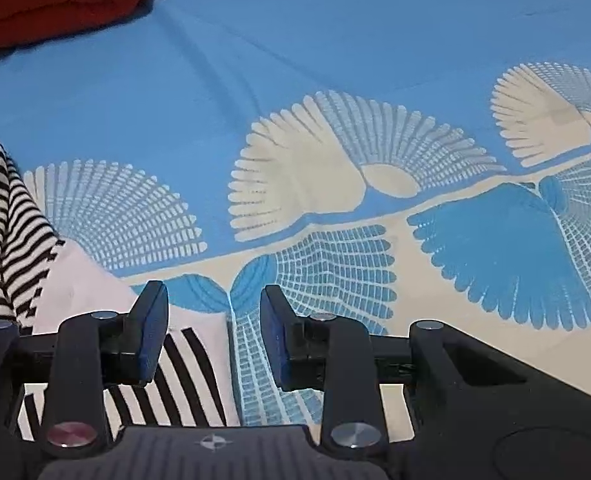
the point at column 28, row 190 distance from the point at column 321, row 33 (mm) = 405
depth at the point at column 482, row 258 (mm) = 381
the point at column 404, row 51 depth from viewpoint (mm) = 556
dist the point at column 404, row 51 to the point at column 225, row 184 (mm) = 294
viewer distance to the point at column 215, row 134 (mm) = 478
